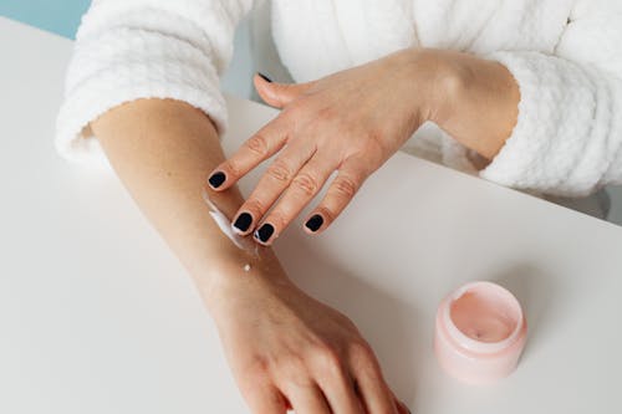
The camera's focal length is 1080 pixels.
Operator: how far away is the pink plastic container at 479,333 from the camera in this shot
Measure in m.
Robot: Around 0.778 m
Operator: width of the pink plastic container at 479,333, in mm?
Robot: Around 65 mm
